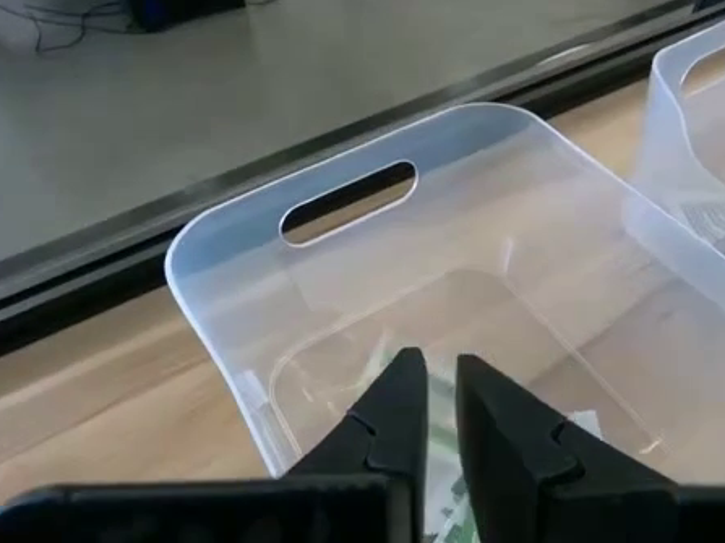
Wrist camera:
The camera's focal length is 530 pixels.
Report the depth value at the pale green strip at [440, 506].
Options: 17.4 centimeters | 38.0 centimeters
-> 17.4 centimeters
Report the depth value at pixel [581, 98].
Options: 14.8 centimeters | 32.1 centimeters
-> 32.1 centimeters
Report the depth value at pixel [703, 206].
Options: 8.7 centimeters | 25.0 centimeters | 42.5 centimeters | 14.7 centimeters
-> 25.0 centimeters
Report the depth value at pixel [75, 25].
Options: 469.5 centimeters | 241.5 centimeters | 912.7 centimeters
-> 241.5 centimeters
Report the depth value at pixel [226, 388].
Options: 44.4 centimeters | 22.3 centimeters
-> 22.3 centimeters
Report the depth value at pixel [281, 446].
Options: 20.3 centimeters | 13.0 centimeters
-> 20.3 centimeters
